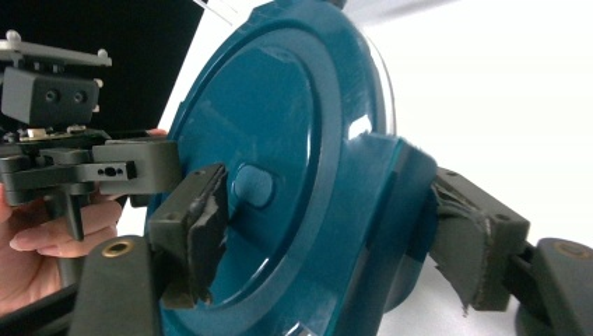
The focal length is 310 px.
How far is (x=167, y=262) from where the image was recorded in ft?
0.210

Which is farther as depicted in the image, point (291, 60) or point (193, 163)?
point (193, 163)

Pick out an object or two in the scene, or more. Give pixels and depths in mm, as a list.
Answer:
- lid (266,126): 94 mm

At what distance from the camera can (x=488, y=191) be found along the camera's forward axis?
0.114m

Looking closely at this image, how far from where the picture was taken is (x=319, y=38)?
87mm

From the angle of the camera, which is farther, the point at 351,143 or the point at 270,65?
the point at 270,65

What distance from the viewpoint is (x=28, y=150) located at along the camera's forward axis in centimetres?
16.1

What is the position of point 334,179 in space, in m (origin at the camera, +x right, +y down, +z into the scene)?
(0.009, 0.003, 0.070)

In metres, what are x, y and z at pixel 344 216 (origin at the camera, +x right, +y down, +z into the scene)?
(0.010, 0.010, 0.065)

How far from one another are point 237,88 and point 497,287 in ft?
0.330

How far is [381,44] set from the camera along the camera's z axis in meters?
0.177

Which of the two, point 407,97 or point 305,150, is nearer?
point 305,150

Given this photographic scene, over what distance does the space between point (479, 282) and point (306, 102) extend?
58mm

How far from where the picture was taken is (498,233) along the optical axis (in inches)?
2.39

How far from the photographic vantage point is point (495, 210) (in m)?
0.065

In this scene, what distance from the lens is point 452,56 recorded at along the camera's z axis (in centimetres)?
14.1

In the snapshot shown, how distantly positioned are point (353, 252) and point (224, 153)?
0.068m

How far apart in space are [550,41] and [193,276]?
14.6cm
